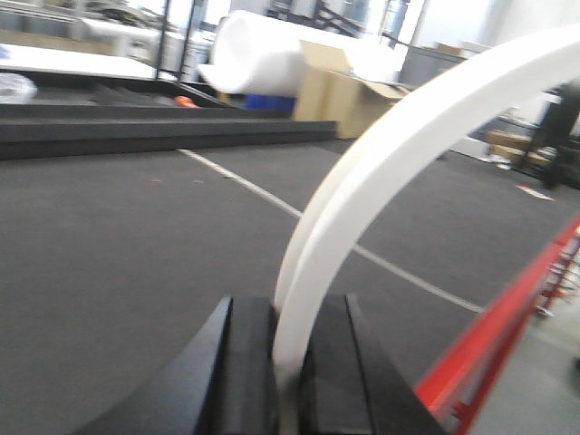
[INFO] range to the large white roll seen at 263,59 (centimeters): 199.0
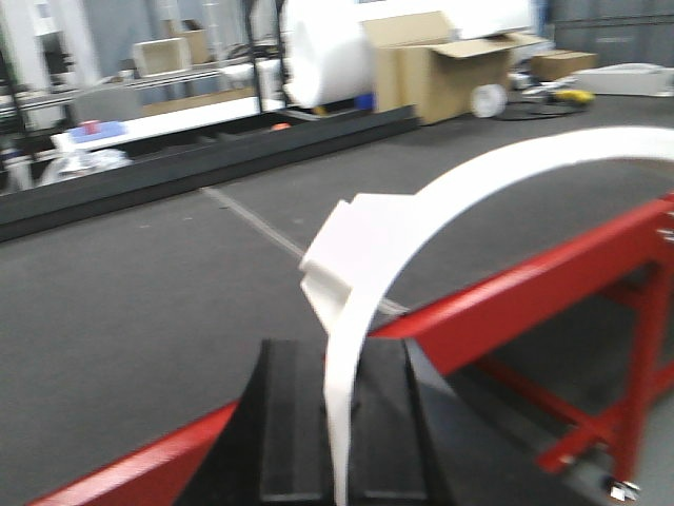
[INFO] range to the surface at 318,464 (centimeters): 8.0
